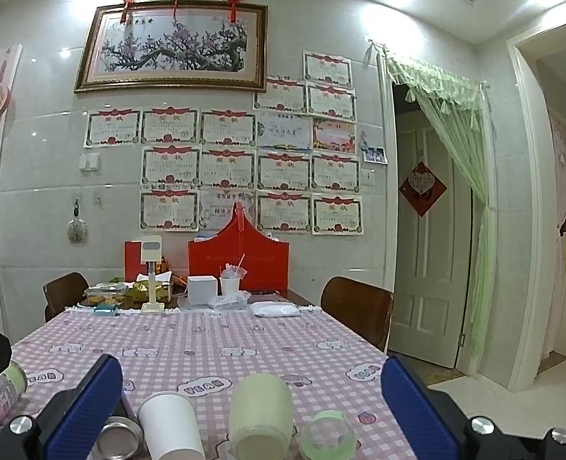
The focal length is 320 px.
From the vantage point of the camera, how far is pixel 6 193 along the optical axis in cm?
119.4

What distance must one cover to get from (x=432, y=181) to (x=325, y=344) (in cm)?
198.8

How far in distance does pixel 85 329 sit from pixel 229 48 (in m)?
1.438

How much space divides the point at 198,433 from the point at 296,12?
1.966m

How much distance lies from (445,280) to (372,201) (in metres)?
1.023

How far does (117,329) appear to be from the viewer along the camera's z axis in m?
0.715

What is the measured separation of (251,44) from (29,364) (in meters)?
1.643

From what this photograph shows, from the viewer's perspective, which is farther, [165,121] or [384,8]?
[384,8]

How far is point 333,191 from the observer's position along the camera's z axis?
63.47 inches

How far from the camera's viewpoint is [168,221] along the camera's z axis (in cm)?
141.4

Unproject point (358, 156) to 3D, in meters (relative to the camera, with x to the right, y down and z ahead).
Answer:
(0.395, -0.388, 1.650)

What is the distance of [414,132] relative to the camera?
237.1 cm

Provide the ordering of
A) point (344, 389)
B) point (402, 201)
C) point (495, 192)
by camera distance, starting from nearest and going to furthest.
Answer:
point (344, 389), point (495, 192), point (402, 201)

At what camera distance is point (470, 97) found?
1.840 meters

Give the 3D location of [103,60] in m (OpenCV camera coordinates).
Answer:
(-0.873, -0.893, 1.308)

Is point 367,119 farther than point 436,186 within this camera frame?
No

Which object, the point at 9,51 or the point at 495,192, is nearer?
the point at 9,51

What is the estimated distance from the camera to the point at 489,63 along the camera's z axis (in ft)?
6.014

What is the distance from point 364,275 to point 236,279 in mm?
816

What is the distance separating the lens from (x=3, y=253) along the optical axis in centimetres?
118.9

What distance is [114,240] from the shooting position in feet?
4.428

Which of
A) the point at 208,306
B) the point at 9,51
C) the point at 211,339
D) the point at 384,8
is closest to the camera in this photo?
the point at 211,339

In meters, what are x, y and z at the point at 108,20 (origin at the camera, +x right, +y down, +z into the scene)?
(-0.886, -1.168, 1.301)
